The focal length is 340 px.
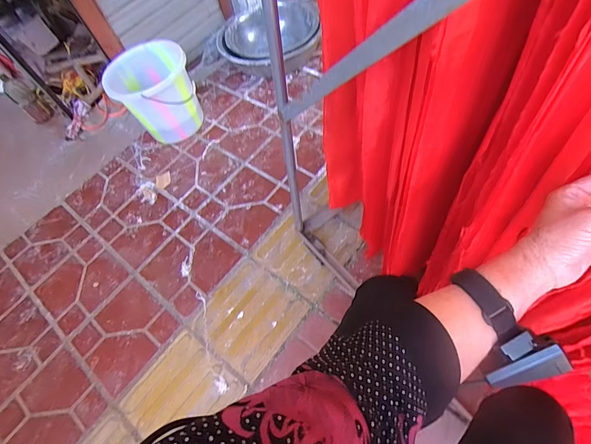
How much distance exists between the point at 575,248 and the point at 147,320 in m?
1.219

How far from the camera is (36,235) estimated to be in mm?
1500

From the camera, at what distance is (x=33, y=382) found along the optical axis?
3.711ft

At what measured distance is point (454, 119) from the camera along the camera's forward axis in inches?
18.27

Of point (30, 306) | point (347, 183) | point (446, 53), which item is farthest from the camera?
point (30, 306)

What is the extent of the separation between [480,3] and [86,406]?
1.376m

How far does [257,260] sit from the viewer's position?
1.243 metres

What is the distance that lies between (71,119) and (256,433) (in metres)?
2.216

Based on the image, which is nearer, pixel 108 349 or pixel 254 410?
pixel 254 410

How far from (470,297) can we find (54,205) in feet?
5.887

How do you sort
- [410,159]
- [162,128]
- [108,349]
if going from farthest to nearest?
[162,128], [108,349], [410,159]

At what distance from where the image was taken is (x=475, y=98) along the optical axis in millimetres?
447

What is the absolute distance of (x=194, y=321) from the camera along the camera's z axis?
115.8 cm

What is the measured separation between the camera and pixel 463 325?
0.306 meters

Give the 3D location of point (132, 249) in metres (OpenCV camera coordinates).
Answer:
(-0.655, 0.113, 1.366)

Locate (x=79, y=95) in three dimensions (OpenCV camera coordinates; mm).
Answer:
(-1203, -700, 1887)

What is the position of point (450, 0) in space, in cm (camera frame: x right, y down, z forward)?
(13.4, -19.2, 29.5)

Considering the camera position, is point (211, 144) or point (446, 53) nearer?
point (446, 53)

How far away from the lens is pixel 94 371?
3.645 feet

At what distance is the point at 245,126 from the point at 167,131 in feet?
1.257

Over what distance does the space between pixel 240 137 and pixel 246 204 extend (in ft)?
1.310

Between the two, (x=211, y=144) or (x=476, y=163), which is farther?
(x=211, y=144)

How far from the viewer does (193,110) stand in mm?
1594
